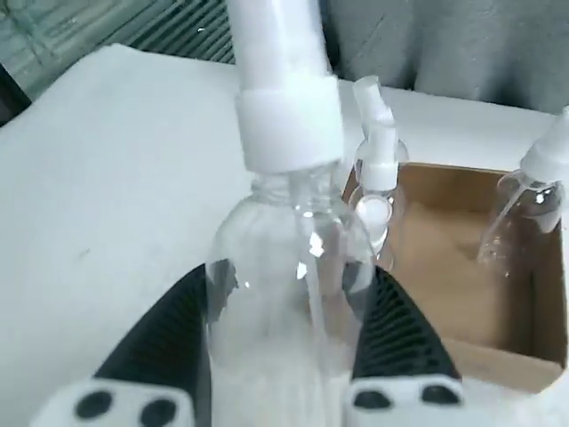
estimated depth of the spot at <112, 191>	18.4 inches.
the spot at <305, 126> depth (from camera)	3.6 inches.
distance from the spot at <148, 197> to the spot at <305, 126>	15.6 inches.
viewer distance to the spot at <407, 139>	17.5 inches.
